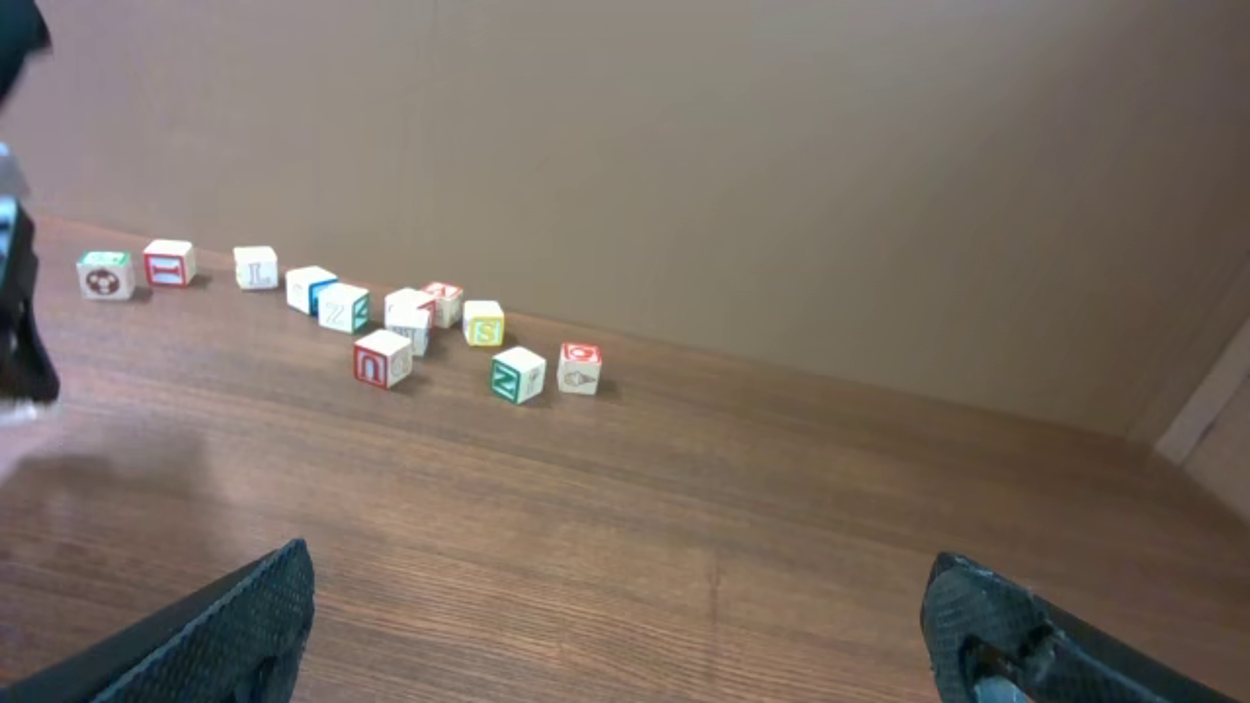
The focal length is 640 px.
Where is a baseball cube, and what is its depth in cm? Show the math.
Position in the image: (518, 368)
Edge pixels: (513, 403), (521, 348)
Apparent span = √((521 - 513)² + (403 - 348)²) = 56 px
Physical span ≈ 4.1 cm
Distance from the camera = focal length × physical span / apparent span = 640 × 4.1 / 56 = 46.9 cm
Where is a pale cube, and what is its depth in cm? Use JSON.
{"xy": [106, 266], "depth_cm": 49.1}
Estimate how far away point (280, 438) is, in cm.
38.9
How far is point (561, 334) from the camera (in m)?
0.600
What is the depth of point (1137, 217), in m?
0.549
